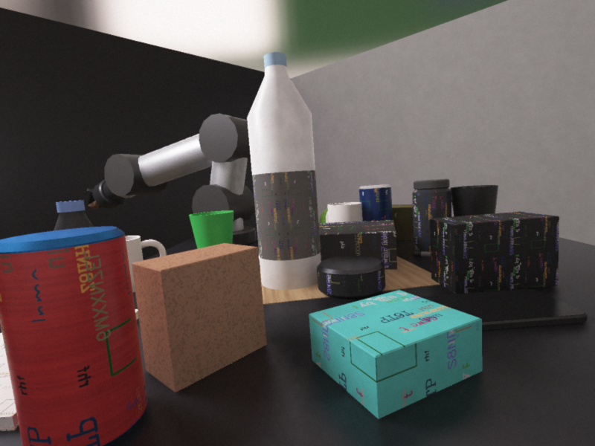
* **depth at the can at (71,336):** 17.9 cm
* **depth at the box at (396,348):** 20.4 cm
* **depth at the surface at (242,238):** 81.2 cm
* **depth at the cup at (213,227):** 62.2 cm
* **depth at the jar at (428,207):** 57.9 cm
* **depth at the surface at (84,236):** 18.4 cm
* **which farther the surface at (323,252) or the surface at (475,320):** The surface at (323,252)
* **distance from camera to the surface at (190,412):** 22.1 cm
